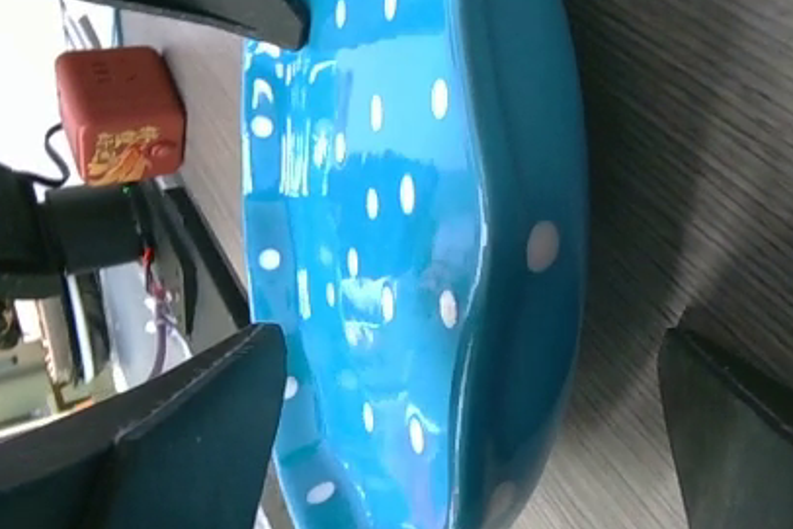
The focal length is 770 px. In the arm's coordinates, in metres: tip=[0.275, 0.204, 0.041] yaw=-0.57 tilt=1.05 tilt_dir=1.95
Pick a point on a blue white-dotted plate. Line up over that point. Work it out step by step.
Blue white-dotted plate: pixel (415, 155)
Spot straight below the gripper: (603, 302)
Offset right in the picture ≈ -0.055 m
Offset up in the picture ≈ 0.024 m
Picture right, in the arm's axes = (cos(yaw), sin(yaw)) = (cos(-0.57), sin(-0.57)) = (0.842, -0.540)
Picture up, in the arm's axes = (-sin(yaw), cos(yaw)) = (0.540, 0.842)
Move = offset right · picture right + offset up · picture up = -0.055 · (0.842, -0.540) + 0.024 · (0.540, 0.842) = (-0.033, 0.050) m
Target = tip + move = (0.275, 0.204) + (-0.033, 0.050) = (0.242, 0.254) m
Distance to move = √((-0.033)² + 0.050²) = 0.060 m
Lined up already (within 0.02 m)? 0.060 ≥ 0.02, so no
